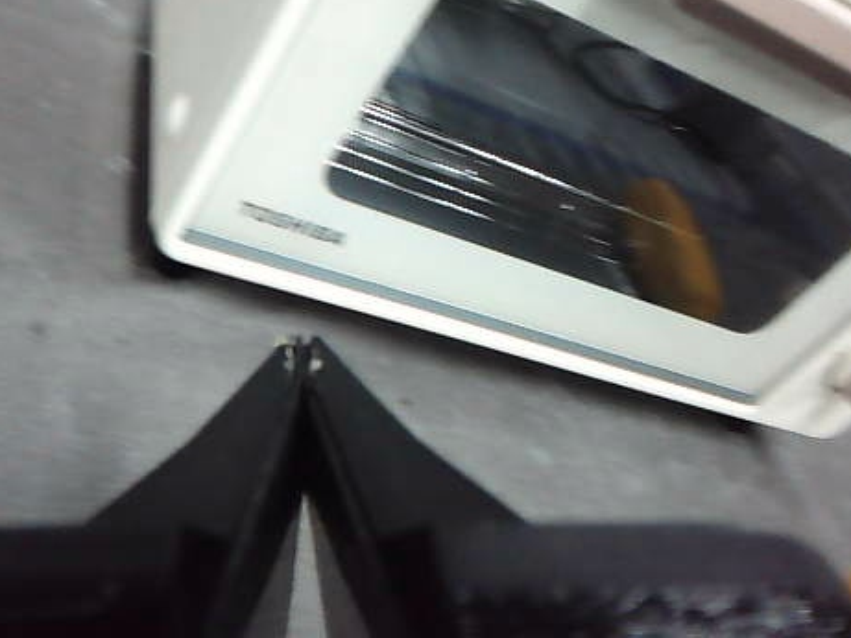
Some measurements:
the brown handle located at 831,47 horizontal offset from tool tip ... 15 cm right
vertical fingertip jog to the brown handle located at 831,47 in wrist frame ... 3 cm up
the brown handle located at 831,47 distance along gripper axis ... 13 cm
